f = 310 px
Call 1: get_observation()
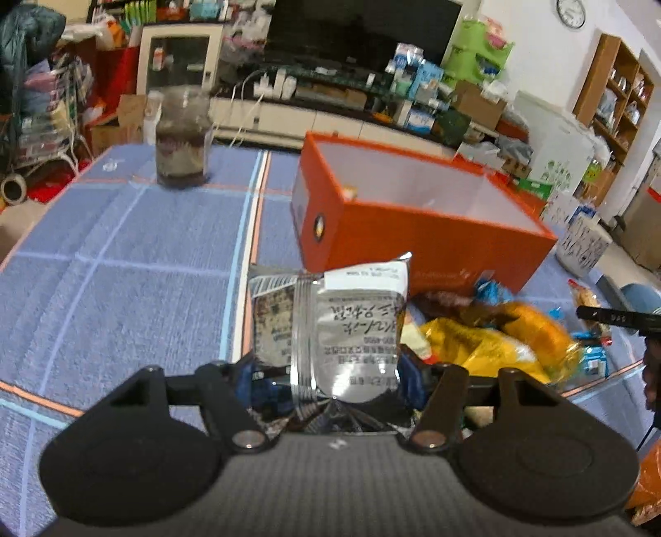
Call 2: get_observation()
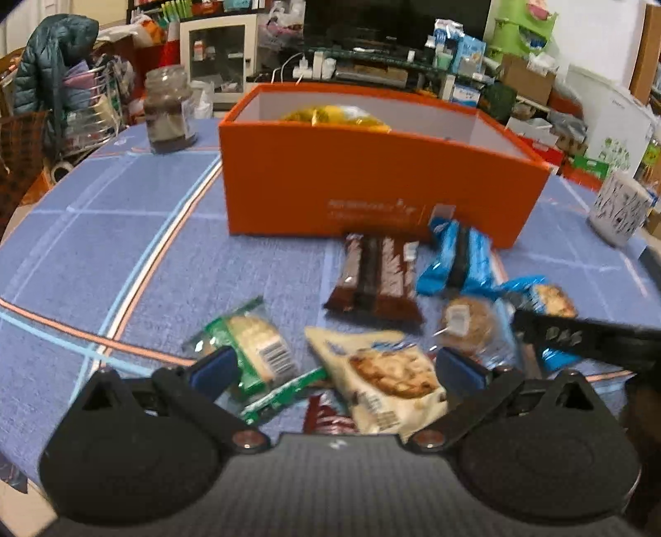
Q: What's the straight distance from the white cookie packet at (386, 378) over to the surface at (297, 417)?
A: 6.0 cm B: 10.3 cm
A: A
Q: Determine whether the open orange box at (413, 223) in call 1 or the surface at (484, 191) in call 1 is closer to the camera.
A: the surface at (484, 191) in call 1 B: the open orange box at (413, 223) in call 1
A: B
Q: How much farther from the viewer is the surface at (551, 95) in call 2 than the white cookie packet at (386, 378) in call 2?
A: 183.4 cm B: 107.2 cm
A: B
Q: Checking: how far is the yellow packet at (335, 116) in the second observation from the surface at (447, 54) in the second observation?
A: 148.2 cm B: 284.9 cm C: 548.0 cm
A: A
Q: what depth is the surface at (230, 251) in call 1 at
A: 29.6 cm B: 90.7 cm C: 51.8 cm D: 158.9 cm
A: A
